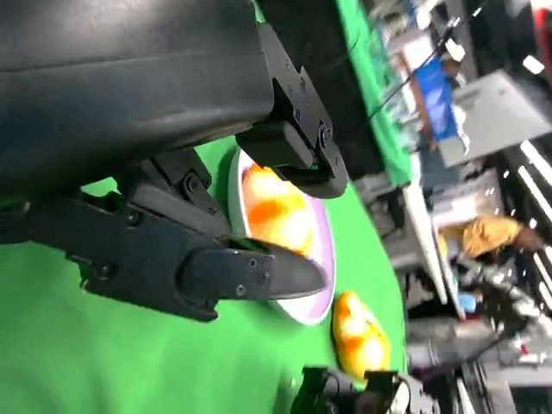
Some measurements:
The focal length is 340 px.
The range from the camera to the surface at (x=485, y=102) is 1.47 metres.
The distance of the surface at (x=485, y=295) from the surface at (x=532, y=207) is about 3.36 metres.
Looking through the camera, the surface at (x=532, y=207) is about 4.96 metres away.
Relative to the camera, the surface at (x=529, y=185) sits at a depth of 5.00 metres.
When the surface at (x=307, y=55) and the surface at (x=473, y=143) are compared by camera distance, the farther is the surface at (x=473, y=143).
